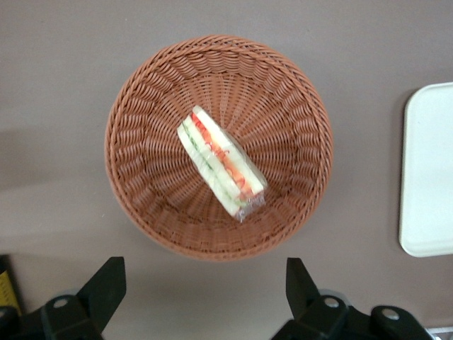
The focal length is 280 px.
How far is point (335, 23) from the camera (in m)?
0.363
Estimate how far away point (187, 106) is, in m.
0.376
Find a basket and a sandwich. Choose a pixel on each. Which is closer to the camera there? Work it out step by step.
Basket: pixel (142, 106), depth ≈ 36.1 cm
Sandwich: pixel (221, 161), depth ≈ 30.9 cm
Compare the depths: 30.9 < 36.1
Closer to the camera: sandwich
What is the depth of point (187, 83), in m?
0.370
